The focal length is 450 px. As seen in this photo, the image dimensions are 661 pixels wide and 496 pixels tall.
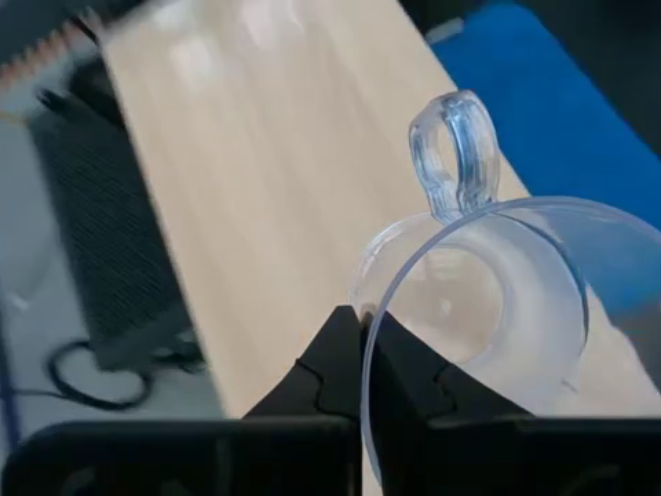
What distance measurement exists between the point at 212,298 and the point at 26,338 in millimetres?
1573

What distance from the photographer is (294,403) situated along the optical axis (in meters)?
0.061

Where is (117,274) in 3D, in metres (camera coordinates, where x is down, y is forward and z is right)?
(0.047, 0.770, -0.375)

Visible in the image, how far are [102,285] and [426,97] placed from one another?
2.316 feet

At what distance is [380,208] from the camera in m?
0.246

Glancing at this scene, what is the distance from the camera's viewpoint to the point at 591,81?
1.267 feet

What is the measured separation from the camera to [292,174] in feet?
0.870

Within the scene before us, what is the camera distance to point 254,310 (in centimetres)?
24.8

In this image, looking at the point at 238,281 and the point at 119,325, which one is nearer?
the point at 238,281

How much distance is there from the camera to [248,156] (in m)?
0.276

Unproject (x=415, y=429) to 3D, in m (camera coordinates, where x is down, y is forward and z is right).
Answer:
(0.026, 0.063, 0.012)

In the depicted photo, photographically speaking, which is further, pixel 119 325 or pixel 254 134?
pixel 119 325

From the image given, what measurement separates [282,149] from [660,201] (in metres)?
0.293

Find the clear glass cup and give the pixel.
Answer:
(536, 324)

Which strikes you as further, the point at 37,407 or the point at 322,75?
the point at 37,407

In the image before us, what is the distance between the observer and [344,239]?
247mm

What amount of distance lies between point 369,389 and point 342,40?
0.823 ft

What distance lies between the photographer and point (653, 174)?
0.352 meters
